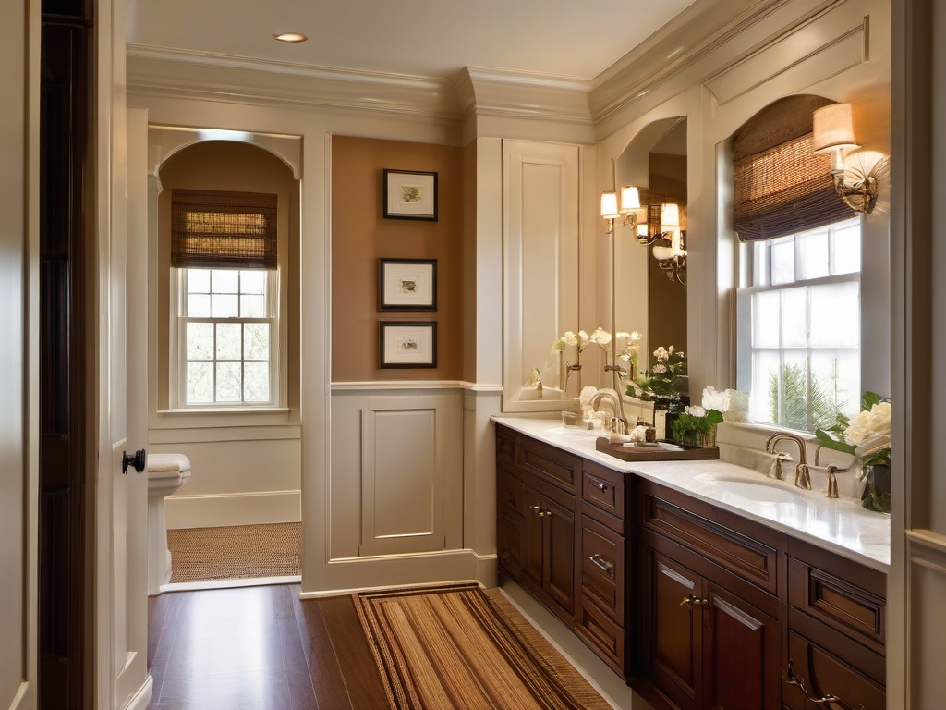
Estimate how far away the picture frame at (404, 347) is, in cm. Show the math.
Edge pixels: (379, 344), (436, 344)
True span ≈ 32.1 cm
Span in the image = 436 - 379 = 57 px
Focal length ≈ 760 px
Distance = focal length × true span / span in the image = 760 × 32.1 / 57 = 428.0 cm
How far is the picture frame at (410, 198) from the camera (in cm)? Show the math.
Edge pixels: (382, 195), (437, 195)
True span ≈ 30.7 cm
Span in the image = 437 - 382 = 55 px
Distance = focal length × true span / span in the image = 760 × 30.7 / 55 = 424.2 cm
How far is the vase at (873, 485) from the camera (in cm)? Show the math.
Edge pixels: (875, 463), (875, 511)
True span ≈ 13.4 cm
Span in the image = 511 - 463 = 48 px
Distance = focal length × true span / span in the image = 760 × 13.4 / 48 = 212.2 cm
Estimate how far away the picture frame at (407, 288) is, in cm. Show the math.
Edge pixels: (379, 284), (436, 284)
True span ≈ 32.0 cm
Span in the image = 436 - 379 = 57 px
Distance = focal length × true span / span in the image = 760 × 32.0 / 57 = 426.7 cm
